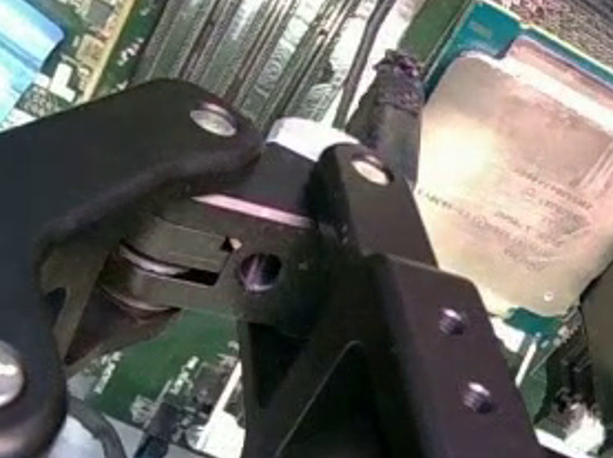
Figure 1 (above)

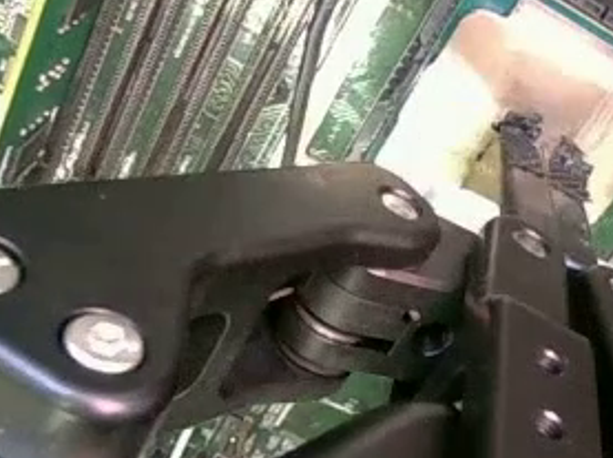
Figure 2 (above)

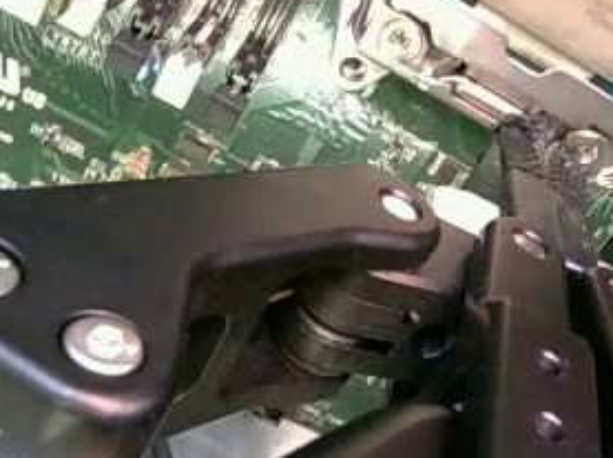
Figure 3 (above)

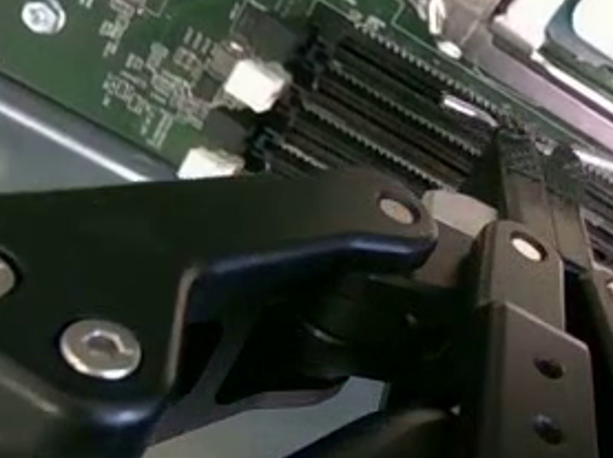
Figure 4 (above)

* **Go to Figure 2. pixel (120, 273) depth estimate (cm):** 8.1
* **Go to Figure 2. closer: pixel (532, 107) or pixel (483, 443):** pixel (483, 443)
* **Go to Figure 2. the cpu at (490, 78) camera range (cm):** 15.3
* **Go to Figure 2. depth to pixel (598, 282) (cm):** 12.0
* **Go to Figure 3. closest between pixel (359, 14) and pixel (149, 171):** pixel (359, 14)
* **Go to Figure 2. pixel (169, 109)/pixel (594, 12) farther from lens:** pixel (169, 109)
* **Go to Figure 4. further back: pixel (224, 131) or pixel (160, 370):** pixel (224, 131)
